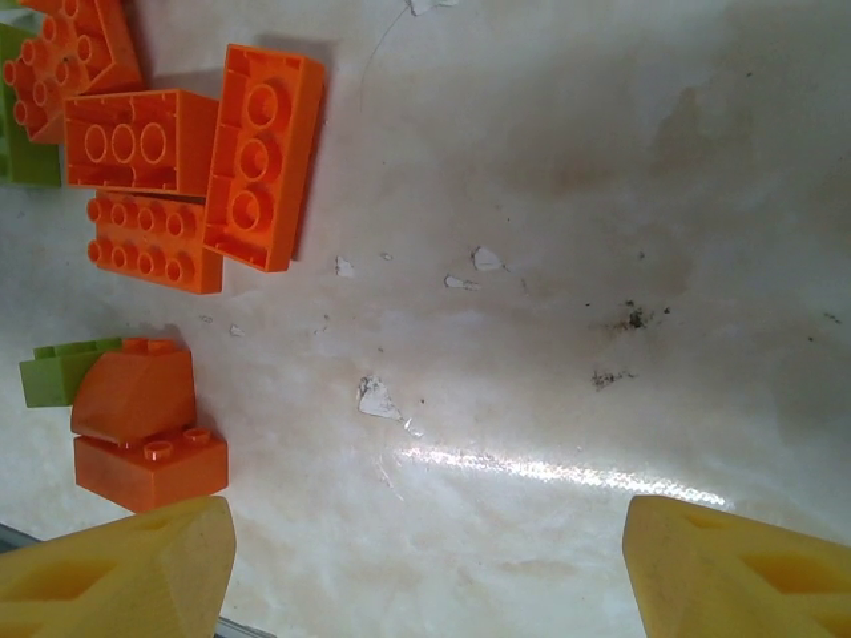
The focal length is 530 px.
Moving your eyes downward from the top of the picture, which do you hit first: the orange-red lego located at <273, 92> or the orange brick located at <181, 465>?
the orange-red lego
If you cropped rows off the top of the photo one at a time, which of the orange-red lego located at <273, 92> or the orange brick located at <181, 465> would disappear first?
the orange-red lego
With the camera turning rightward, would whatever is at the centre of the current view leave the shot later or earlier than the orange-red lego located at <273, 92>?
later
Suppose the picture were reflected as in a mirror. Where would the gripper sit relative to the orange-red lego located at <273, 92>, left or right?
left
